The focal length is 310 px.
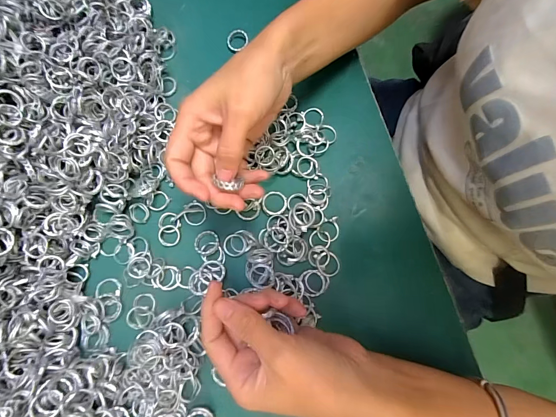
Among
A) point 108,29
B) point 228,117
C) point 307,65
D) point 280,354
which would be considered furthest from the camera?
point 108,29

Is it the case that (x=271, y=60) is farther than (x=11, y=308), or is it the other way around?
(x=11, y=308)

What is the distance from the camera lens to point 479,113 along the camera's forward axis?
0.738ft

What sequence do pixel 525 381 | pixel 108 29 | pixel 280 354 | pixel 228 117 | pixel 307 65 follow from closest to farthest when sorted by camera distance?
pixel 280 354 → pixel 228 117 → pixel 307 65 → pixel 108 29 → pixel 525 381

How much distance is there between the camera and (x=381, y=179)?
30.8 centimetres

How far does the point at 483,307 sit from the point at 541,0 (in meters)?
0.36

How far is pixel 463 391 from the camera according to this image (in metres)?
0.21

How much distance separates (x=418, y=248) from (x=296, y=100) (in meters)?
0.19

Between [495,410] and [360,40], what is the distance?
0.32m

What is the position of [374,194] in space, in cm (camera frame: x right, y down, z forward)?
(9.4, -1.4, 30.4)

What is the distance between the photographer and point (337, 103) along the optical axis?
1.073 feet

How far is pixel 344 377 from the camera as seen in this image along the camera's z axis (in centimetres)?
17.8

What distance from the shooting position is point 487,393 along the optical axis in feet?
0.73

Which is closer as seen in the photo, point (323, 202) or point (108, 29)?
point (323, 202)

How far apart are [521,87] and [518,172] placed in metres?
0.05

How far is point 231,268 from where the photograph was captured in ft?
0.96

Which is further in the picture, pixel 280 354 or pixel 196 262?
pixel 196 262

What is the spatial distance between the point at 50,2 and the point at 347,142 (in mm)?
329

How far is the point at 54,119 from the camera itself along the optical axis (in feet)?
0.95

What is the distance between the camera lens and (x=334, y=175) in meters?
0.31

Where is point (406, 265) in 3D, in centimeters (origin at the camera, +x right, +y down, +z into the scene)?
(11.8, 5.2, 28.9)

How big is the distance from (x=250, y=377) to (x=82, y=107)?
0.924 ft

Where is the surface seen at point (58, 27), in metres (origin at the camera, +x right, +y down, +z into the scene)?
(-0.228, -0.188, 0.318)
